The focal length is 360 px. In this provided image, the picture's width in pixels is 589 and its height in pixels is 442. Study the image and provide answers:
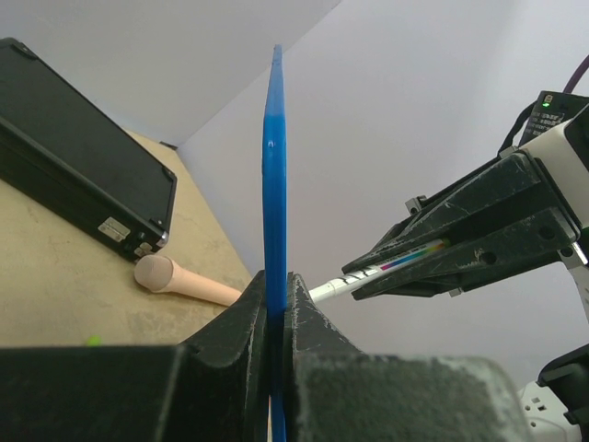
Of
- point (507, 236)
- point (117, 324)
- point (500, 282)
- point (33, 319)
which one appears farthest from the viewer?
point (500, 282)

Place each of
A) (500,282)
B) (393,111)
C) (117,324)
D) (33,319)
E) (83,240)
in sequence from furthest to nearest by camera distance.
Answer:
(393,111) → (500,282) → (83,240) → (117,324) → (33,319)

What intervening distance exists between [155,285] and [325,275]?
0.406 metres

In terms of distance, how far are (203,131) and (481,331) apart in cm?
78.9

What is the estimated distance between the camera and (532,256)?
20.0 centimetres

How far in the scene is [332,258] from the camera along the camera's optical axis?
0.791 meters

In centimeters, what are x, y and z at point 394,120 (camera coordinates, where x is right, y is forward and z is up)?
(20.6, 78.4, 22.7)

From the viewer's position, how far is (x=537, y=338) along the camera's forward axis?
0.656m

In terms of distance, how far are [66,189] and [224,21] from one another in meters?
0.480

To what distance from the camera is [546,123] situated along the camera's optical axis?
262 mm

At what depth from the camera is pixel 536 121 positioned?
0.872 feet

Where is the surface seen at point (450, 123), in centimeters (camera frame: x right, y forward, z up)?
(31.4, 74.7, 20.9)

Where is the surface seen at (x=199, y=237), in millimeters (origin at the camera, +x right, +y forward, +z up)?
(-199, 706, -26)

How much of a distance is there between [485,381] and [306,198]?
0.790m

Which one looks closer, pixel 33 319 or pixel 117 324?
pixel 33 319

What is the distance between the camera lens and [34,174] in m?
0.397

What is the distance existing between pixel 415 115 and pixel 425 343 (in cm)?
47.5

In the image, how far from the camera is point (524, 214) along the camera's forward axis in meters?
0.209

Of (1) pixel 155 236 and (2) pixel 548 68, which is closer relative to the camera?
(1) pixel 155 236

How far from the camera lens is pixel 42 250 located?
1.253 ft

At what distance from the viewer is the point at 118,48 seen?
0.624m

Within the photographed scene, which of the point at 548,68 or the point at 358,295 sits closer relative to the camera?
the point at 358,295

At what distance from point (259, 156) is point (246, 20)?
0.953ft
